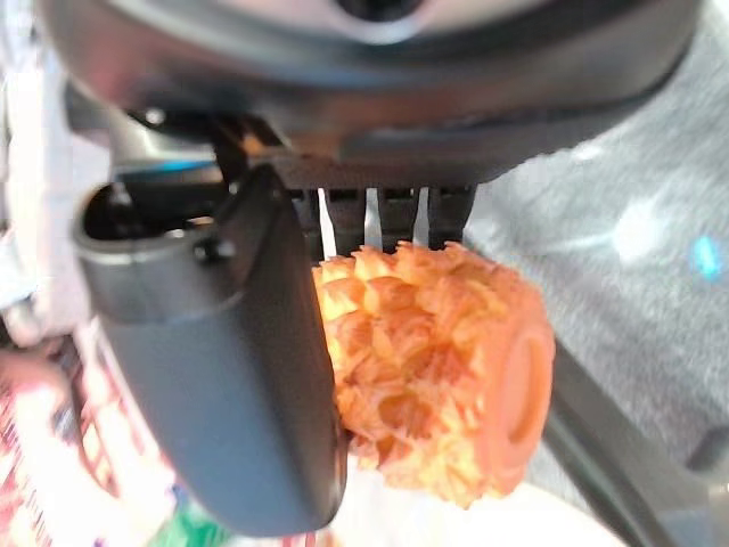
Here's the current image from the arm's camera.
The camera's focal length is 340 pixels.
(1) In this image, is the point at column 498, row 492 over 20 centimeters away from the camera? True or false?
Solution: False
(2) Give an estimate of the distance between the point at column 502, row 422 and the point at column 317, row 309. No need to be exact. Tell me briefly.
Solution: Best guess: 6 centimeters.
(3) Between the point at column 317, row 309 and the point at column 376, row 414, what's closest to the camera? Tell me briefly.
Solution: Looks like the point at column 317, row 309.
(4) what is distance between the point at column 293, row 441 and the point at column 469, row 454
No need to be exact. Tell me briefly.
Solution: About 5 centimeters.
(5) Estimate how far the point at column 498, row 492 lies from the point at column 437, row 352 in the physical scene. No need to be exact. Tell me briefly.
Solution: Looks like 4 centimeters.
(6) What is the depth value of the point at column 293, row 441? No need to be exact. Tell me briefly.
Solution: Its depth is about 6 centimeters.
(7) How much distance separates the camera from the point at column 437, row 352? No need to be exact. Tell me briefly.
Solution: It's 9 centimeters away.
